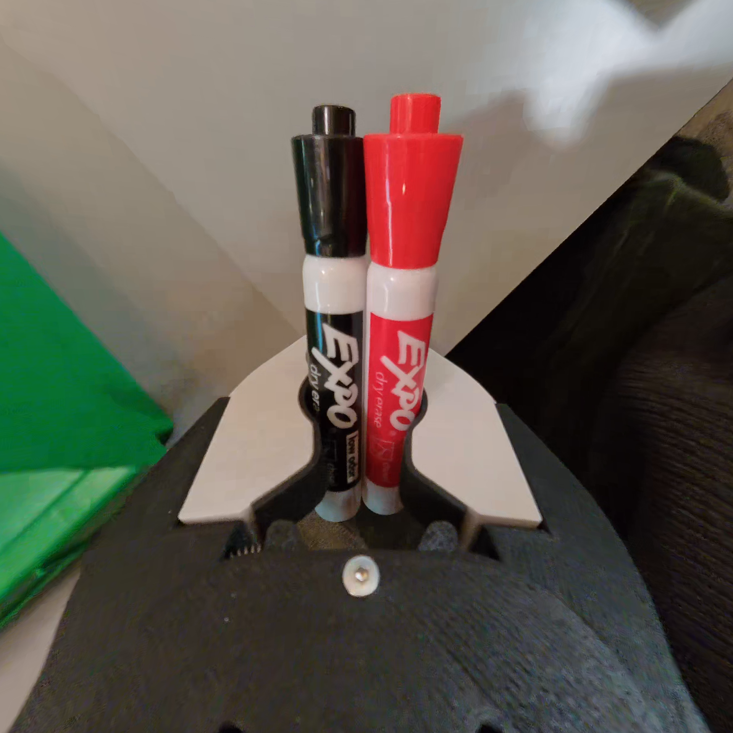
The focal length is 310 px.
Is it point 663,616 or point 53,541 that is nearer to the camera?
point 53,541

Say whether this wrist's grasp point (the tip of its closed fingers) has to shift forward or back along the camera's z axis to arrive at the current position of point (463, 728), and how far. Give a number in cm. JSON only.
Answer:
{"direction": "back", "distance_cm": 10.8}

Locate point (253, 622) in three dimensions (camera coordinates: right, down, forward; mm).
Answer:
(-16, 37, 45)

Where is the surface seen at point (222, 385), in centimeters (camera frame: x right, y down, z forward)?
(-8.3, 1.1, 17.7)

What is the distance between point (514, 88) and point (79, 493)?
12.01 inches

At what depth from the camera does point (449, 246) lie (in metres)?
0.18

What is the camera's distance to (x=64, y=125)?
0.18m

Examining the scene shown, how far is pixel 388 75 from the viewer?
184 millimetres

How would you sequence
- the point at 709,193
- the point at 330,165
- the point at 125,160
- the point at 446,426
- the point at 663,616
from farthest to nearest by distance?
the point at 709,193 → the point at 125,160 → the point at 663,616 → the point at 446,426 → the point at 330,165

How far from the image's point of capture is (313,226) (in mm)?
68

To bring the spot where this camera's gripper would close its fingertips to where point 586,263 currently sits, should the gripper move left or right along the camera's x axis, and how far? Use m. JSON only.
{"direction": "right", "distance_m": 0.178}

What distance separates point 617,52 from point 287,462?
0.960ft

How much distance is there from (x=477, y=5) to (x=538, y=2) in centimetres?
3.7

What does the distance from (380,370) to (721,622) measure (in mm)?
184

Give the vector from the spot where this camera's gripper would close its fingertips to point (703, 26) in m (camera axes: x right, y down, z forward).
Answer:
(0.204, -0.195, 0.040)

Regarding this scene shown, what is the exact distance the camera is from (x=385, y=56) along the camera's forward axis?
185mm

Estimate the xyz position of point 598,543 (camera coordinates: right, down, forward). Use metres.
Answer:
(0.044, 0.034, 0.058)

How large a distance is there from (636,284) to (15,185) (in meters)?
0.42

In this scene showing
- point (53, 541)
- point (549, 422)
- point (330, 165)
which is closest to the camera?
point (330, 165)

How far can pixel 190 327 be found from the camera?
179 millimetres

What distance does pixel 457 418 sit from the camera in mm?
87

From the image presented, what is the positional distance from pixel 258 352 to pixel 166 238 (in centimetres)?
8.7

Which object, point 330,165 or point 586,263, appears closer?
point 330,165

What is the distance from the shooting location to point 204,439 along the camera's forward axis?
0.08 metres

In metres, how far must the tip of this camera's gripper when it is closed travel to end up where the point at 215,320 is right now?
0.09

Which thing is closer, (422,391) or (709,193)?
(422,391)

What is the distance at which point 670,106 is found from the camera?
0.600ft
